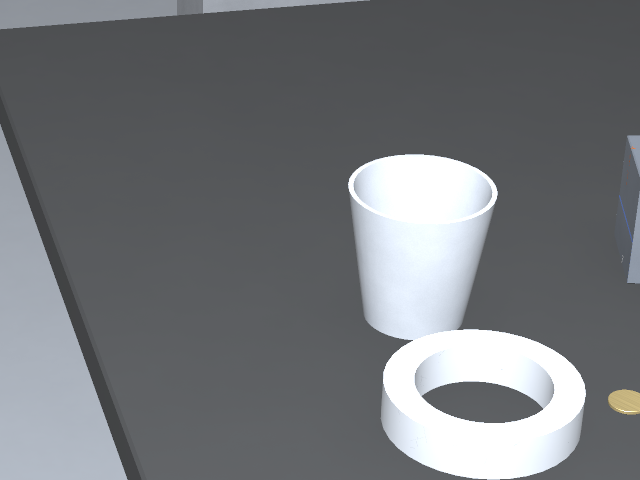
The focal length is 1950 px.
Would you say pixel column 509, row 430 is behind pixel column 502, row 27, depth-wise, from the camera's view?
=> no
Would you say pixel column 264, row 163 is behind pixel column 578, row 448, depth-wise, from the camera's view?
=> yes
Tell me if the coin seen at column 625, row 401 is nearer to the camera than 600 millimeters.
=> no
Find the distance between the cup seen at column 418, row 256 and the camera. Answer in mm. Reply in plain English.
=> Roughly 1100 millimeters.
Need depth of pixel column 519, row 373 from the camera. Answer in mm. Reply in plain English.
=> Depth: 1090 millimeters.
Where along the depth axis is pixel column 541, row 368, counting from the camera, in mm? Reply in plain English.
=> It's about 1075 millimeters away.
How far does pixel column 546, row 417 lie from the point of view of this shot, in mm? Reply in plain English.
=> Close to 1031 millimeters.
